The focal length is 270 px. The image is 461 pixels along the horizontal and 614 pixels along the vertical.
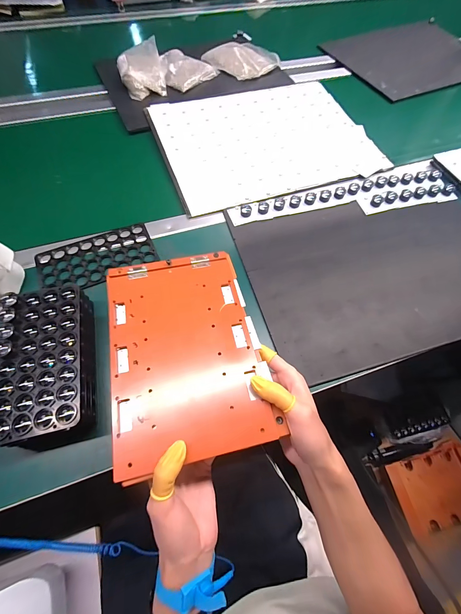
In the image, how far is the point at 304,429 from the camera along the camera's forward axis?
268mm

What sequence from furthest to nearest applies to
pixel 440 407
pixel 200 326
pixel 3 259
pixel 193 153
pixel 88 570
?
1. pixel 440 407
2. pixel 193 153
3. pixel 88 570
4. pixel 3 259
5. pixel 200 326

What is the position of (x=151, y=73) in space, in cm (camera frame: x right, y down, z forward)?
(-19.9, -58.7, 68.8)

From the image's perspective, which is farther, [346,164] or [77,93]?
[77,93]

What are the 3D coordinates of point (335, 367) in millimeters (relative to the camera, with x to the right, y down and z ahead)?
(157, 90, 410)

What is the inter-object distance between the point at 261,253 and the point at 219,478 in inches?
17.51

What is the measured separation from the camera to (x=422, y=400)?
0.88 m

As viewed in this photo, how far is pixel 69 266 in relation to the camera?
47.2 centimetres

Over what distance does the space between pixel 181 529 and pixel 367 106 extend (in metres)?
1.05

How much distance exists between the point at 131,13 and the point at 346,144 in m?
0.97

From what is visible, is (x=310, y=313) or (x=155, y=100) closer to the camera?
(x=310, y=313)

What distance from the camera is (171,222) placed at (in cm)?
52.9

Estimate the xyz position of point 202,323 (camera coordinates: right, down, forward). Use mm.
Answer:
(-34, 20, 333)

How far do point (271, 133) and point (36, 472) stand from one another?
30.11 inches

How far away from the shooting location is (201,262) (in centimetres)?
37.7

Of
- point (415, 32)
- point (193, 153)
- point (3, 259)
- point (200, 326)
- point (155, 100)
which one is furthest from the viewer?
point (415, 32)

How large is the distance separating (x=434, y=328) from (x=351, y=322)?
13.5cm

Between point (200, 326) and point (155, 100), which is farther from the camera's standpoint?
point (155, 100)

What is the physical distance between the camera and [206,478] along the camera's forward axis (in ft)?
1.01

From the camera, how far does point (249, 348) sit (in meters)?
0.32

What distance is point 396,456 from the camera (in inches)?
32.41

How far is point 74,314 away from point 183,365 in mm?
184

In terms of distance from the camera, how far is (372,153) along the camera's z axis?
0.63 metres
